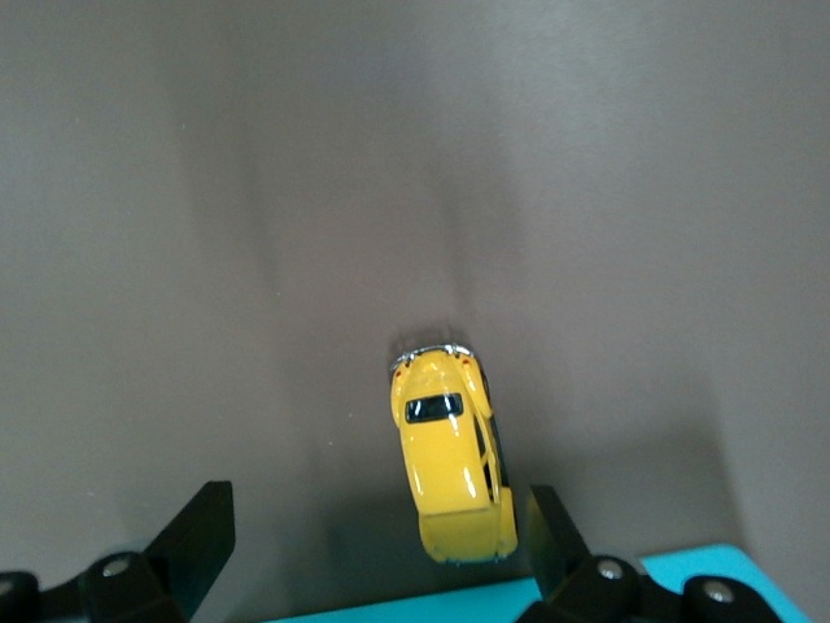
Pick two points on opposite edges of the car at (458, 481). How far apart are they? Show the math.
Real size ≈ 10.4 cm
Edges: (428, 348), (477, 562)
Apparent size = √((477 - 428)² + (562 - 348)²) = 220 px
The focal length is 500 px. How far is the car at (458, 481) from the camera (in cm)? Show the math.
Distance from the camera = focal length · real size / apparent size = 500 · 10.4 / 220 = 23.6 cm
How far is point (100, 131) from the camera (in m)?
0.269
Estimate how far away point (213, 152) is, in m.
0.259
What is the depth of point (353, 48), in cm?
23.9
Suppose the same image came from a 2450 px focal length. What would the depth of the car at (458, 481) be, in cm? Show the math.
Distance from the camera = focal length · real size / apparent size = 2450 · 10.4 / 220 = 115.8 cm
